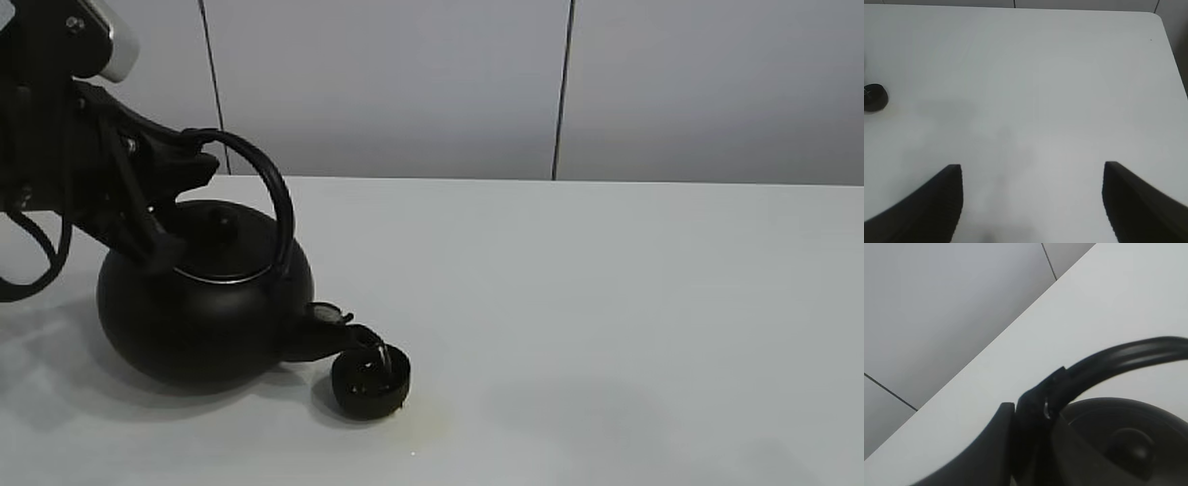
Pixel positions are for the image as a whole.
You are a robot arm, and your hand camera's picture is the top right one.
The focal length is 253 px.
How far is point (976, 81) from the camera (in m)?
0.465
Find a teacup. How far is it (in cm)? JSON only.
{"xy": [874, 98], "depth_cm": 41.7}
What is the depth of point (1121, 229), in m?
0.101
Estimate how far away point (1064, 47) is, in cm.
52.6
